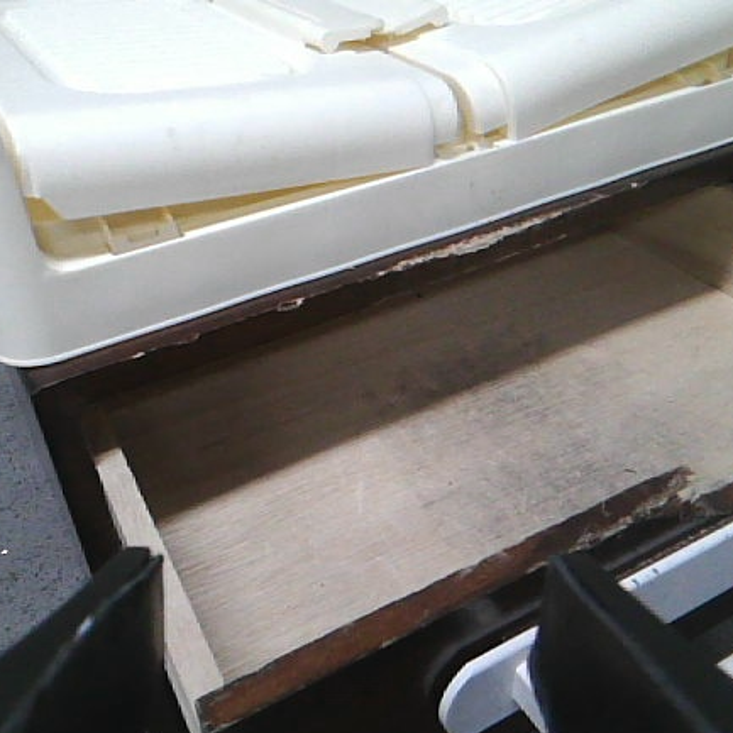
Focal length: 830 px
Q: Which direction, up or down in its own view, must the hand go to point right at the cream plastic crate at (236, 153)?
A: up
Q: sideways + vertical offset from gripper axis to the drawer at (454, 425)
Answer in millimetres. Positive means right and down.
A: [45, 69]
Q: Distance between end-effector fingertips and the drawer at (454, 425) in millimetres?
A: 232
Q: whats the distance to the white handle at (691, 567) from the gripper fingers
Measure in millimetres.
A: 141
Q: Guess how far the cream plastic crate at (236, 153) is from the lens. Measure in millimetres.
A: 248
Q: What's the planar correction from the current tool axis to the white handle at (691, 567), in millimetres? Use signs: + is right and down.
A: [91, 55]
